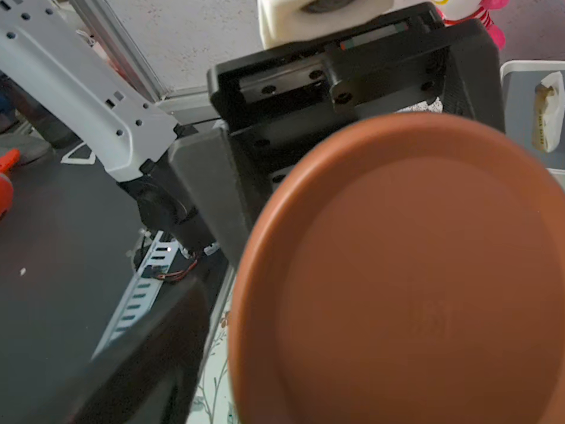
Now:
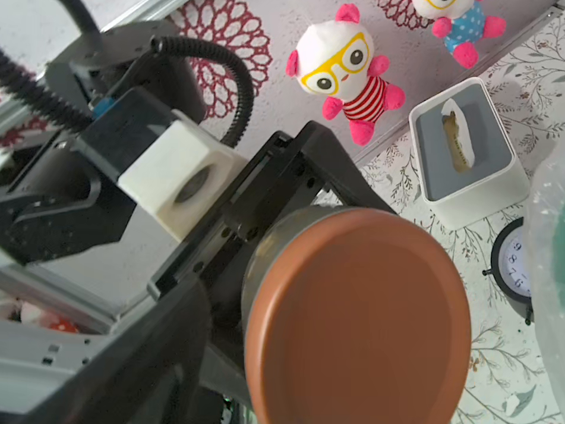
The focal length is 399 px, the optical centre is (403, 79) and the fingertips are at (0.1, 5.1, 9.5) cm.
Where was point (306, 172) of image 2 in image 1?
[432, 73]
